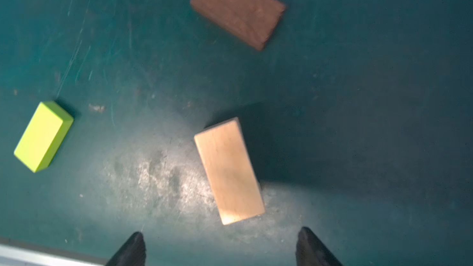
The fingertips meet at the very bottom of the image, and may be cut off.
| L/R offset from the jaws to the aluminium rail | 200 millimetres to the left. |
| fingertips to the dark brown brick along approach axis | 101 millimetres. |
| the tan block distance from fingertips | 51 millimetres. |
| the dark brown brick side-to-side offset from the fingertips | 17 millimetres to the right. |
